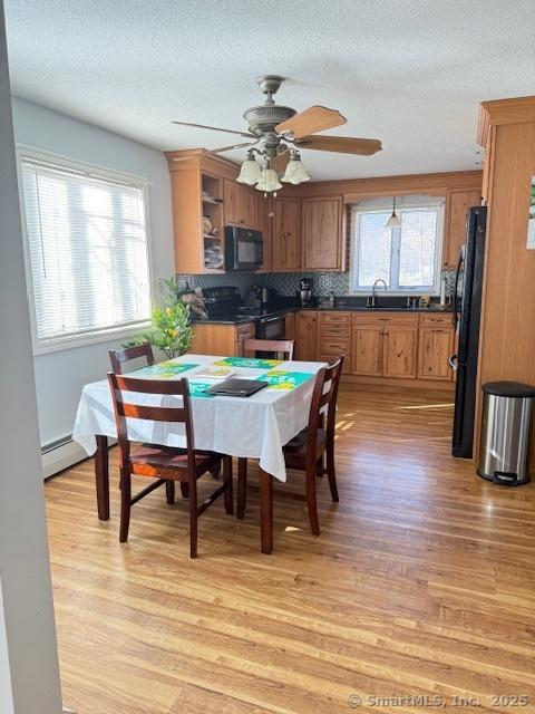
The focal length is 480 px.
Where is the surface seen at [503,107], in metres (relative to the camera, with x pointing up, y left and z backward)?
(1.59, -1.51, -3.09)

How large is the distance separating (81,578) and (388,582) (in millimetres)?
1411

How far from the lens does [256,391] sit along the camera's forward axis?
8.07 ft

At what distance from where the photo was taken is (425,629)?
190 centimetres

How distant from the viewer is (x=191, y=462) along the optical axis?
231 centimetres

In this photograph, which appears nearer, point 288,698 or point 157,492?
point 288,698

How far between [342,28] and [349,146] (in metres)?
0.56

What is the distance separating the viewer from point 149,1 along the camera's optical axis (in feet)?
6.38

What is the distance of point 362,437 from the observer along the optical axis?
160 inches

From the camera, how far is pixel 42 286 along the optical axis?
3320mm

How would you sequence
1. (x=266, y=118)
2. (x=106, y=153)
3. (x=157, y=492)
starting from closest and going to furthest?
1. (x=266, y=118)
2. (x=157, y=492)
3. (x=106, y=153)

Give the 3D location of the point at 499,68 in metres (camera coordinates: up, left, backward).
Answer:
(1.55, -1.25, -2.60)

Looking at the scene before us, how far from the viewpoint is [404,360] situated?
18.7 feet

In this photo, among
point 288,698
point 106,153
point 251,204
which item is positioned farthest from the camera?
point 251,204

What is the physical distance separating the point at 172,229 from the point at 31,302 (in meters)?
1.83

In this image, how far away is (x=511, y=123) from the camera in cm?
311

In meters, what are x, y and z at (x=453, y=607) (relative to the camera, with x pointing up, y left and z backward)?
(-1.05, -0.78, -2.02)

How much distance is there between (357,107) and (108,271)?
2.25 m

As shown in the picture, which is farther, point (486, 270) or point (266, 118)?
point (486, 270)

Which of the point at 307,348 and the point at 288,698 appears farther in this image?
the point at 307,348

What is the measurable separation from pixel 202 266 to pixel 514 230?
271 cm

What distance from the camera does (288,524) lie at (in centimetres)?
270

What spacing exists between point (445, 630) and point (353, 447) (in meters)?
1.98
